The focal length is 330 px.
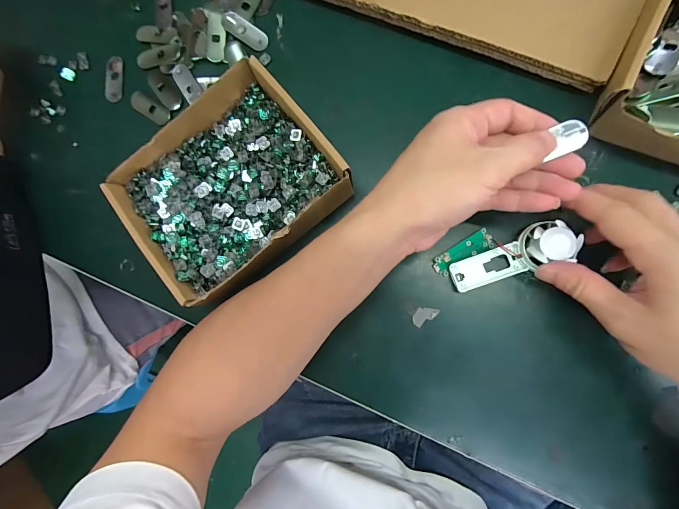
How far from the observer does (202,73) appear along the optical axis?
1.092 ft

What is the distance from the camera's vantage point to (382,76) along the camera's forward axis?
319mm

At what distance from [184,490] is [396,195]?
0.731ft

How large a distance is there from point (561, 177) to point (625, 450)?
0.706ft

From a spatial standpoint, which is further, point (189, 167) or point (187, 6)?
point (187, 6)

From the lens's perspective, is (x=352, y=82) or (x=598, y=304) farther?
(x=352, y=82)

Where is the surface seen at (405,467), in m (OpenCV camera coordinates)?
(0.077, 0.248, 0.387)

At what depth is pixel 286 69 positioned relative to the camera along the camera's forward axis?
32.6 cm

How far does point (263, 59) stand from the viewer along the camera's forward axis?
1.056ft

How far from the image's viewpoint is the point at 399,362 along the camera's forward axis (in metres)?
0.289

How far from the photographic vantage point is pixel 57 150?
13.93 inches

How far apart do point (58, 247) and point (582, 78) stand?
514 millimetres

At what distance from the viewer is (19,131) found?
13.54 inches

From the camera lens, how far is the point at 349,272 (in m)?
0.211

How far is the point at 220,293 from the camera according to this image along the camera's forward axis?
25.2cm

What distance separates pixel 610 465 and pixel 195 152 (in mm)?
421

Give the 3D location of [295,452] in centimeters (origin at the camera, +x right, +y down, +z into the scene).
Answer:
(-5.6, 25.1, 41.9)

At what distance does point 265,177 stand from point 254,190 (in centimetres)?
1.5

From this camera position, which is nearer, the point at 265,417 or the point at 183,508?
the point at 183,508

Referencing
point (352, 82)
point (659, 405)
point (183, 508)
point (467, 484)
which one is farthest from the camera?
point (467, 484)

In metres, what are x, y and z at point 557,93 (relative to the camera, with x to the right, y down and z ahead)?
(0.182, -0.135, 0.278)

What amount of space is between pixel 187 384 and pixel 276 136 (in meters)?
0.208

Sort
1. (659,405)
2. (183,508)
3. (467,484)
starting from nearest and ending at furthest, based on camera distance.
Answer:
(183,508)
(659,405)
(467,484)
